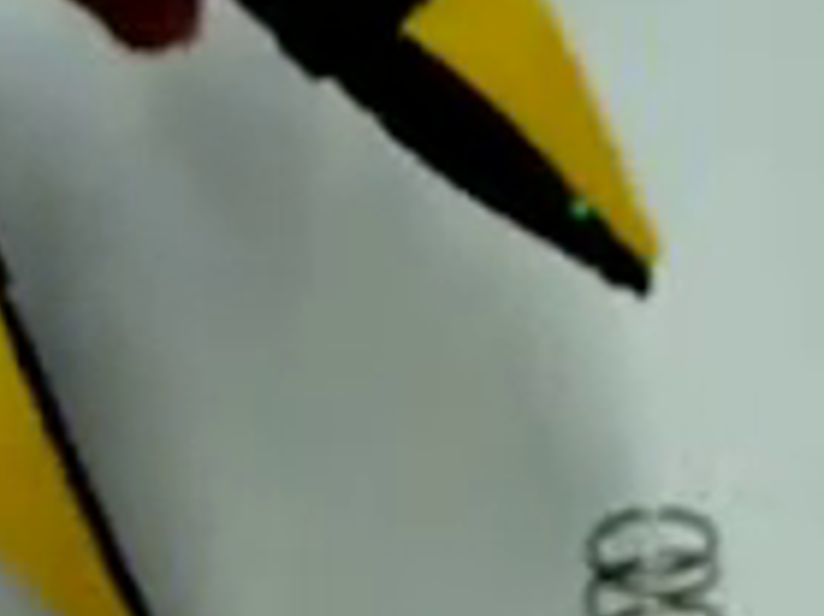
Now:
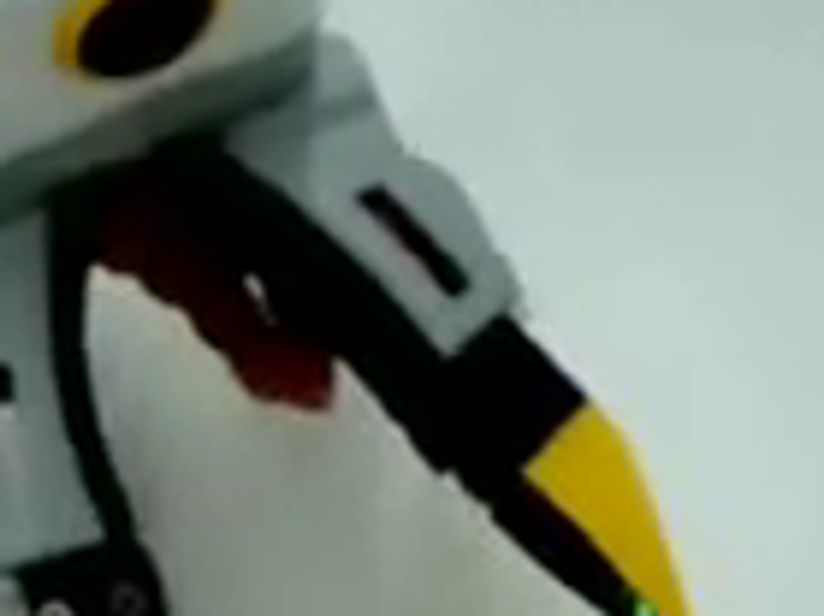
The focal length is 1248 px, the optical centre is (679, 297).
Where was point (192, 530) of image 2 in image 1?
[76, 245]
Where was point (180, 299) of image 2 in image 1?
out of view
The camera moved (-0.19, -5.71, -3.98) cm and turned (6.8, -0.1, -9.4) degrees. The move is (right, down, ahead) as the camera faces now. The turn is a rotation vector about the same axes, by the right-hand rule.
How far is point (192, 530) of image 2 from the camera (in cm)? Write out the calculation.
Same point in image 1: (76, 245)
Lens distortion: too large to triangulate
Estimated depth ≈ 27.7 cm
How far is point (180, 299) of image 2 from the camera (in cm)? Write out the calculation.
Same point in image 1: out of view, so can't triangulate
Estimated depth ≈ 24.1 cm
